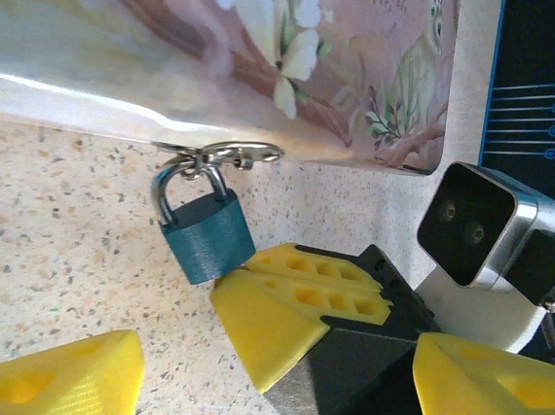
how much deeper in the frame is the surface at (462, 89) than the surface at (183, 77)
Answer in cm. Roughly is fine. Tell me briefly. Estimated 43 cm.
how far is it the surface at (362, 39) to the small blue-bodied metal padlock at (206, 237)
Answer in cm. Roughly is fine. Tell me briefly. Estimated: 7 cm.
Which is nearer to us in this shot, the surface at (430, 142) or the speckled beige tabletop at (58, 261)? Tell me briefly. Should be the speckled beige tabletop at (58, 261).
what depth is the surface at (131, 366) at
Answer in cm. Roughly is fine. Tell me briefly. Estimated at 9 cm.
